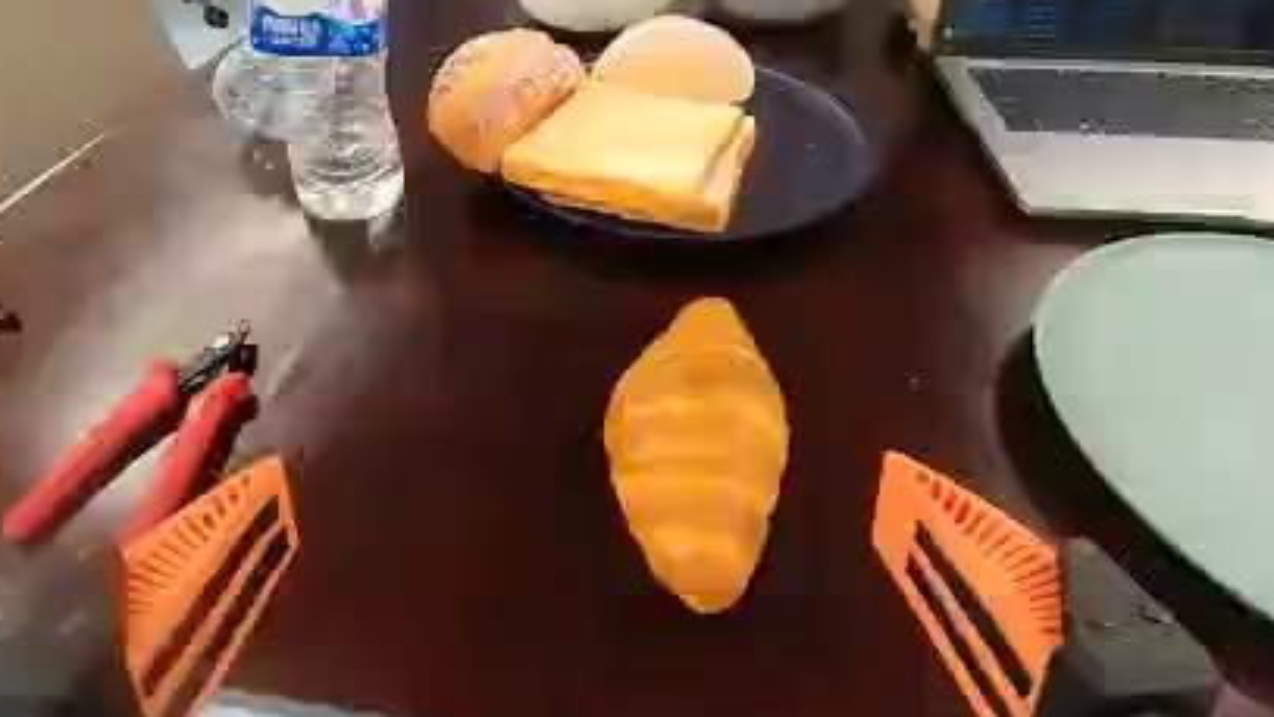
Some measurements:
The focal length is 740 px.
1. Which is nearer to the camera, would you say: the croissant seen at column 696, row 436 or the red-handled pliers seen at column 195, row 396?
The croissant is closer to the camera.
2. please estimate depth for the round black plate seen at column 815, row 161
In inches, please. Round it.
About 18 inches.
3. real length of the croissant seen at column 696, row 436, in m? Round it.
Estimated 0.09 metres.
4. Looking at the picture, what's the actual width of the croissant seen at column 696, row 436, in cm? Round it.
Looks like 6 centimetres.
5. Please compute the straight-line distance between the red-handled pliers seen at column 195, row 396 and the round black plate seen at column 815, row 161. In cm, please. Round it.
My estimate is 37 centimetres.
